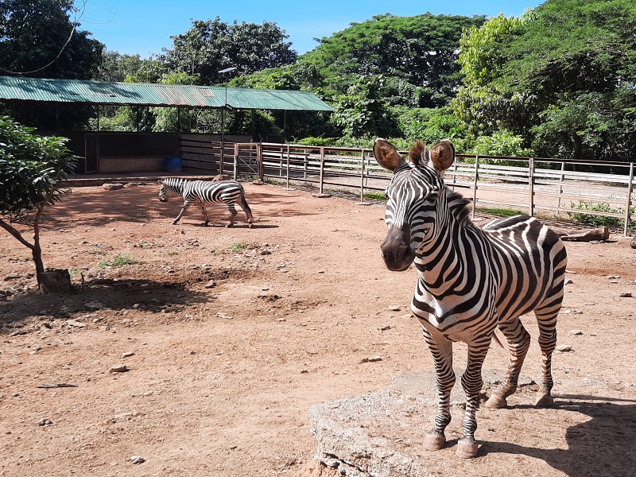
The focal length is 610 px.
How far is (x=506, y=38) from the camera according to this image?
81.4ft

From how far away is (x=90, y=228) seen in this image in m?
12.1

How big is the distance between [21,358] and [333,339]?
291 centimetres

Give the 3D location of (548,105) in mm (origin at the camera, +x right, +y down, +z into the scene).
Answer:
(8794, -5070, 23202)

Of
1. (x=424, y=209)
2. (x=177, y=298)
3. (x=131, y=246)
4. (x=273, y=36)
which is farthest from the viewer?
(x=273, y=36)

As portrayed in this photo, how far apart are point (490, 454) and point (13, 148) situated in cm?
659

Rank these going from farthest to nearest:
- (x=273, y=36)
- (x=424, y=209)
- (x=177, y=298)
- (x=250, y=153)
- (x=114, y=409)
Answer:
1. (x=273, y=36)
2. (x=250, y=153)
3. (x=177, y=298)
4. (x=114, y=409)
5. (x=424, y=209)

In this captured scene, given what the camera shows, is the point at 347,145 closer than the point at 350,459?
No

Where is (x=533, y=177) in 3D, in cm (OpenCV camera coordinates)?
(463, -131, 1313)

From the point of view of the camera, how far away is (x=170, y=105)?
23.6m

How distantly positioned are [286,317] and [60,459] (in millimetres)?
3265

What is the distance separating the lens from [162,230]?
39.6 ft

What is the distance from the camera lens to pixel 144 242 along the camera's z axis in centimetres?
1086

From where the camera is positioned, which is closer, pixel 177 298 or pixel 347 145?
pixel 177 298

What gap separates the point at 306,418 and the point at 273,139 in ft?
79.9

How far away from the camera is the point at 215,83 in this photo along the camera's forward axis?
43.9 metres

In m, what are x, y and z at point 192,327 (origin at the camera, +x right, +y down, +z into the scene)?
(-1.33, 0.95, 6.50)

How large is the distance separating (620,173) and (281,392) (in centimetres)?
2152

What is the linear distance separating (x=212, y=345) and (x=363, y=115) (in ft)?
83.6

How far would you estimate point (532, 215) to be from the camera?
13068 mm

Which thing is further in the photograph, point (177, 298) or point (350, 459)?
point (177, 298)

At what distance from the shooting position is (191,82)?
37.4 metres

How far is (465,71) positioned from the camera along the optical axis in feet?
94.3
